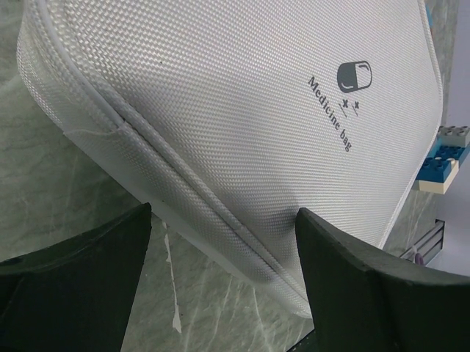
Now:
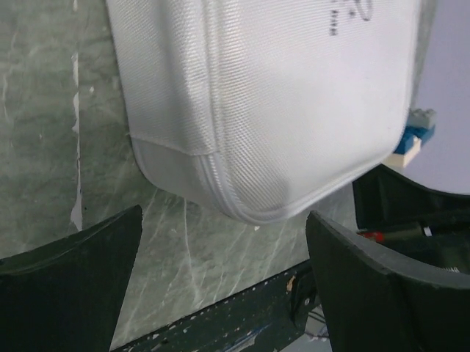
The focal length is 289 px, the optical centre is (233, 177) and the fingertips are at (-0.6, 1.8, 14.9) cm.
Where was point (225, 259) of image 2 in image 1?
[289, 315]
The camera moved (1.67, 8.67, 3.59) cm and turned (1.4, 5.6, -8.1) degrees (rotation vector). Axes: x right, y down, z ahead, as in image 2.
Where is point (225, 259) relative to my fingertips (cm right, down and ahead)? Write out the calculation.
In image 1: (289, 315)
Lens distortion: small
Corrected for the turn = (289, 315) rotated by (-1.4, -5.6, 8.1) degrees = (240, 327)
Disparity in y = 327 - 259 = 68 px
Pixels from centre = 327 - 177 = 150 px
Depth = (focal length × move down - pixels from centre × move ahead) / disparity = (289 × 8.67 - 150 × 3.59) / 68 = (2505.63 - 538.5) / 68 = 1967.13 / 68 = 28.9 cm
Right of the camera = (x - centre x) × depth / focal length = (225 - 233) × 28.9 / 289 = -0.8 cm
Down from the camera = (y - centre y) × depth / focal length = (259 - 177) × 28.9 / 289 = 8.2 cm
Offset = (right, down, depth) - fingertips = (-0.8, 8.2, 28.9) - (-0.6, 1.8, 14.9) = (-0.2, 6.4, 14.0) cm
Is that point where the fingertips would close? no
